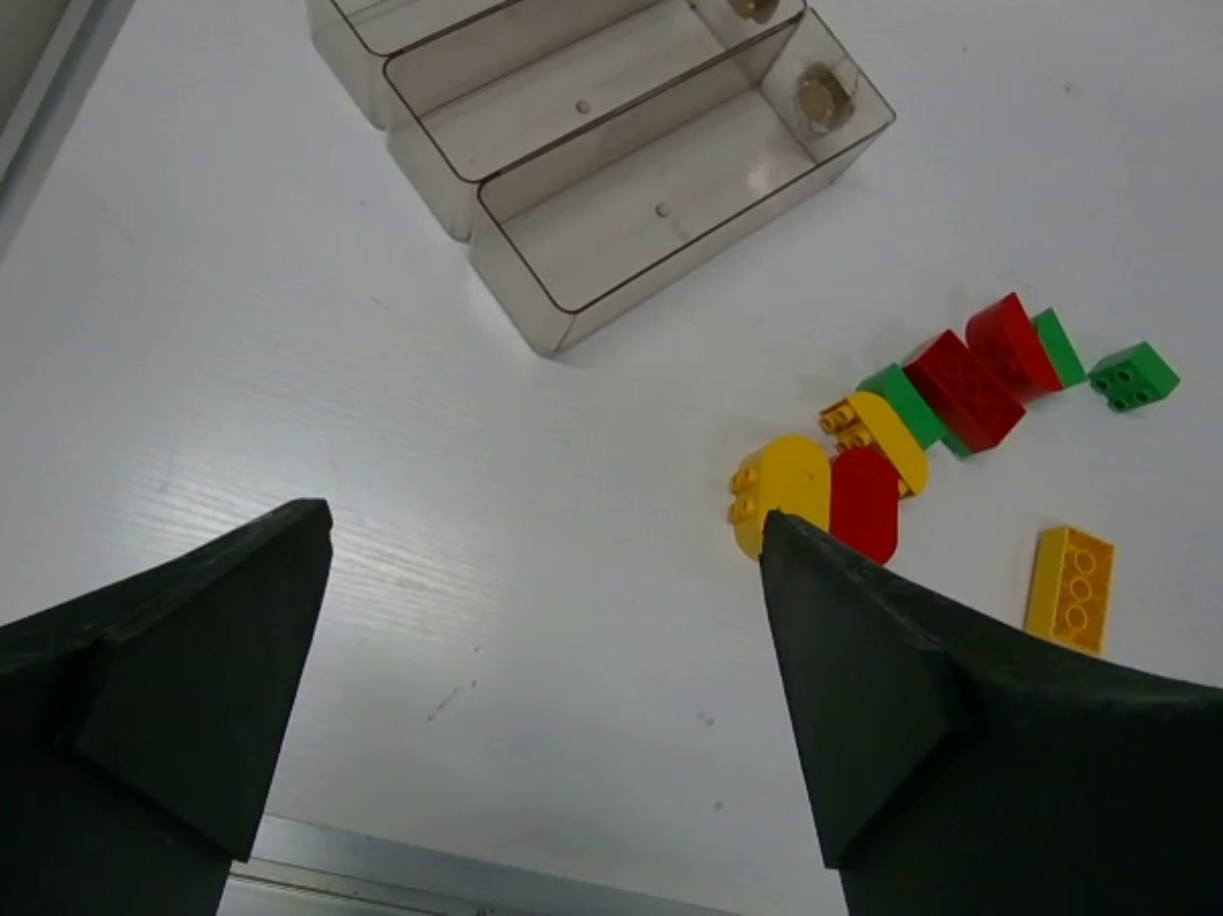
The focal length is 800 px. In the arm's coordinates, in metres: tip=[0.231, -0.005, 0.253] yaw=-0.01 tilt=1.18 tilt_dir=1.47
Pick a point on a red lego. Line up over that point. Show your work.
Red lego: pixel (982, 413)
Where the gripper would land: (451, 612)
Offset right in the image: about 0.278 m
Offset up in the image: about 0.111 m
Image right, in the arm's axes = (cos(yaw), sin(yaw)) = (cos(-0.01), sin(-0.01)) = (1.000, -0.010)
Image up, in the arm's axes = (-sin(yaw), cos(yaw)) = (0.010, 1.000)
Move = offset right * image right + offset up * image up = 0.278 * (1.000, -0.010) + 0.111 * (0.010, 1.000) = (0.279, 0.108) m
Target = tip + move = (0.231, -0.005) + (0.279, 0.108) = (0.510, 0.103) m
Length of the move = sqrt(0.279^2 + 0.108^2) = 0.299 m
Lined up already (within 0.02 m)? 0.299 >= 0.02, so no
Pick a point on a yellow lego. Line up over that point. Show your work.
Yellow lego: pixel (783, 478)
Where the gripper would land: (451, 612)
Offset right in the image: about 0.158 m
Offset up in the image: about 0.068 m
Image right, in the arm's axes = (cos(yaw), sin(yaw)) = (cos(-0.01), sin(-0.01)) = (1.000, -0.010)
Image up, in the arm's axes = (-sin(yaw), cos(yaw)) = (0.010, 1.000)
Move = offset right * image right + offset up * image up = 0.158 * (1.000, -0.010) + 0.068 * (0.010, 1.000) = (0.159, 0.066) m
Target = tip + move = (0.231, -0.005) + (0.159, 0.066) = (0.390, 0.061) m
Length of the move = sqrt(0.159^2 + 0.066^2) = 0.172 m
Lined up already (within 0.02 m)? 0.172 >= 0.02, so no
